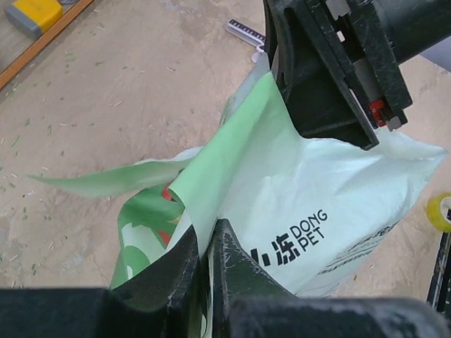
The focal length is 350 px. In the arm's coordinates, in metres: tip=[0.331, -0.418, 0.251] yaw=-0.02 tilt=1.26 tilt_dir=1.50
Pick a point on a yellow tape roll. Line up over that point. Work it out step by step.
Yellow tape roll: at (446, 203)
Where the gripper would land: (211, 226)
Error right in the image ≈ 0.324 m
Error up in the image ≈ 0.100 m
Image right, in the arm's axes = (cos(yaw), sin(yaw)) = (cos(-0.02), sin(-0.02)) = (1.000, -0.020)
Image up, in the arm's axes = (-sin(yaw), cos(yaw)) = (0.020, 1.000)
Move = error right × image right + error up × image up = 0.324 × (1.000, -0.020) + 0.100 × (0.020, 1.000) = (0.326, 0.094) m
New position = tip + move = (0.331, -0.418) + (0.326, 0.094) = (0.657, -0.324) m
Distance to move = √(0.326² + 0.094²) = 0.339 m
Lined up already (within 0.02 m)? 0.339 ≥ 0.02, so no
